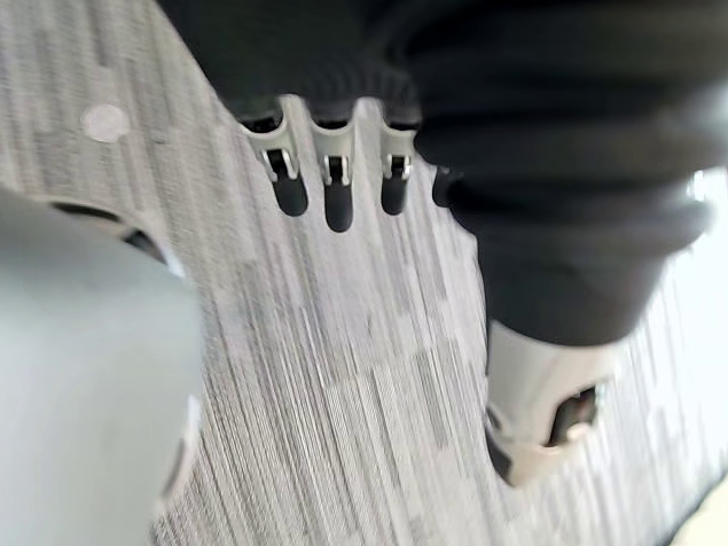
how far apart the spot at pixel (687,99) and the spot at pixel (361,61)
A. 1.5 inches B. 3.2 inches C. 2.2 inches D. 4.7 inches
C.

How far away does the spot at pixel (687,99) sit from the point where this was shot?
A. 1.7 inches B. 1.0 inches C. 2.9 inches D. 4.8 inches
A.

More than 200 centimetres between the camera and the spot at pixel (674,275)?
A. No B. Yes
A.

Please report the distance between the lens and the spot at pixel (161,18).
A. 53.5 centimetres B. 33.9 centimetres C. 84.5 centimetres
A.

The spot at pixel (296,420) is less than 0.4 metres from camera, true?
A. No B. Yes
A.

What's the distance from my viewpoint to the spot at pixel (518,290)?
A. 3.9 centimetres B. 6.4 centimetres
B.

